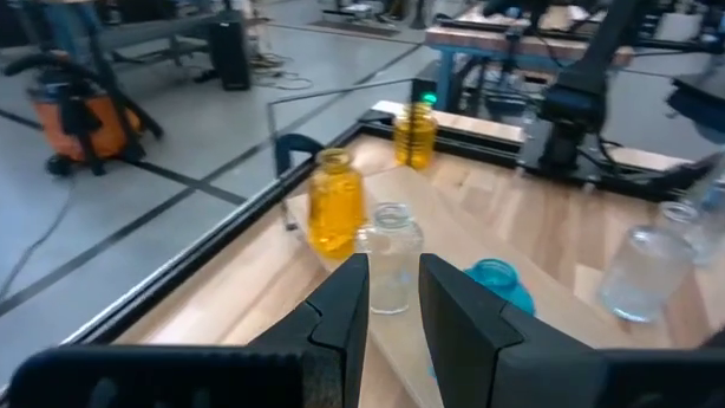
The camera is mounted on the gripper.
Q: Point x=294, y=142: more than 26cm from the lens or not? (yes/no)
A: Yes.
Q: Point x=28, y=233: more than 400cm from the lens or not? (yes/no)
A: No.
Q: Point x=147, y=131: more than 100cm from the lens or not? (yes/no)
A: Yes.
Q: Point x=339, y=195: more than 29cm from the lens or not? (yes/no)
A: Yes.
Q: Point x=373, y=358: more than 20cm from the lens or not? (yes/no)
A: Yes.
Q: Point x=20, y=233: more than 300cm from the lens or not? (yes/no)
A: No.
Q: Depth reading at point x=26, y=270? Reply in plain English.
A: Point x=26, y=270 lies at roughly 161cm from the camera.
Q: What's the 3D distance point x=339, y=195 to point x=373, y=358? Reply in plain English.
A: In the real scene, point x=339, y=195 and point x=373, y=358 are separated by 16cm, point to point.
